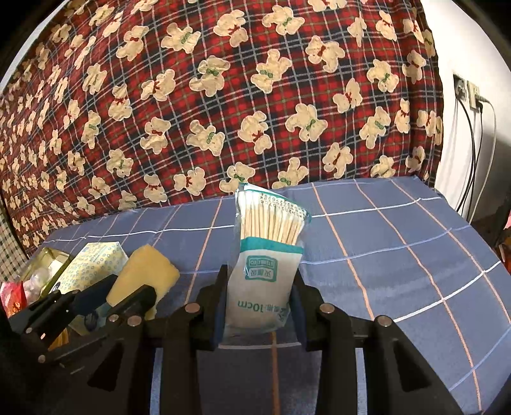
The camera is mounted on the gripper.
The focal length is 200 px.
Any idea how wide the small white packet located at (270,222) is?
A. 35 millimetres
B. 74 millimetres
A
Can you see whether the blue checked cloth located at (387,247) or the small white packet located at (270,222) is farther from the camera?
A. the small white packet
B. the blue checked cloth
B
